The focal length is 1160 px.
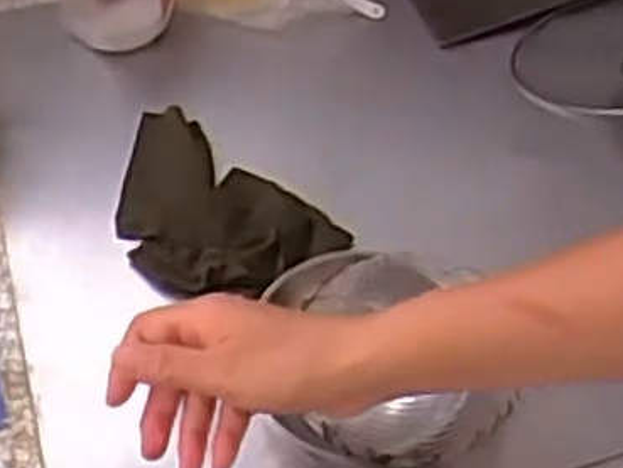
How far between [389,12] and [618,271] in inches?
19.29

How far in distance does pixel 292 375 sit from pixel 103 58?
497 millimetres

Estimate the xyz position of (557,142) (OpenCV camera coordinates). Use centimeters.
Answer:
(19.3, -7.1, 89.8)

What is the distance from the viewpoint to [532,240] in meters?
0.861

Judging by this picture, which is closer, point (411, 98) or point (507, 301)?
point (507, 301)

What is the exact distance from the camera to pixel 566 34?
3.168ft

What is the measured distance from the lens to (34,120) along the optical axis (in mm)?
1036

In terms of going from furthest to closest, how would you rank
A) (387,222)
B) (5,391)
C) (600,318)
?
(387,222)
(5,391)
(600,318)

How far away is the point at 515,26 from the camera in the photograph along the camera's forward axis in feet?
3.138

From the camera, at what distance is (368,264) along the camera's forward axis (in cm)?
75.7

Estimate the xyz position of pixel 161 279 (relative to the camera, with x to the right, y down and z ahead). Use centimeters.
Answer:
(-10.5, 3.2, 82.4)

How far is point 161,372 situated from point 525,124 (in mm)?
448

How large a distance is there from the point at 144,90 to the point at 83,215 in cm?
12.7

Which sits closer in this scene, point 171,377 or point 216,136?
point 171,377

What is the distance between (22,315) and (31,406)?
0.069 m

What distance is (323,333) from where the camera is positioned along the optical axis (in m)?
0.552

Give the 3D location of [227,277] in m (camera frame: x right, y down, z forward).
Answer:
(-0.058, 0.030, 0.805)

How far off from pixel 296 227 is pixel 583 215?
215 millimetres

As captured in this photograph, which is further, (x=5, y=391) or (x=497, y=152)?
(x=497, y=152)

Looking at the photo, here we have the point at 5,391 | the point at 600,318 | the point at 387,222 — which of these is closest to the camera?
the point at 600,318

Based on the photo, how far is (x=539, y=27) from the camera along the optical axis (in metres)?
0.958

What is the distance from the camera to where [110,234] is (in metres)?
0.865

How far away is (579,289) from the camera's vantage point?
0.533m
